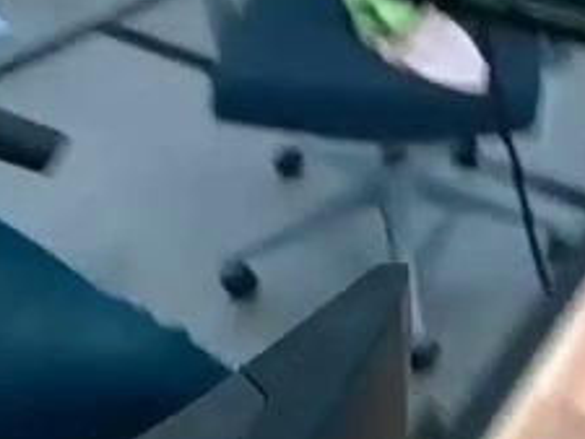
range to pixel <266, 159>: 191 centimetres
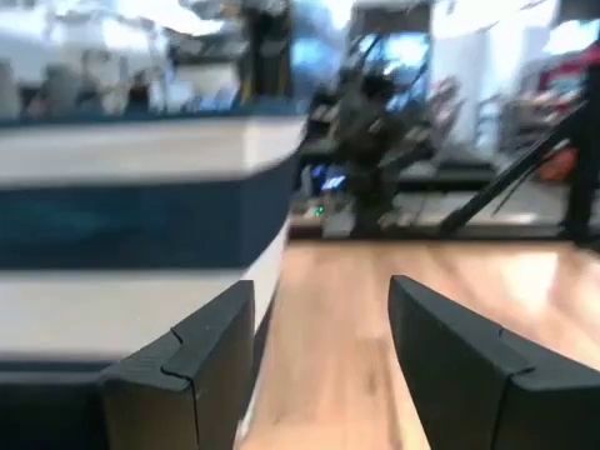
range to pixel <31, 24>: 319 centimetres
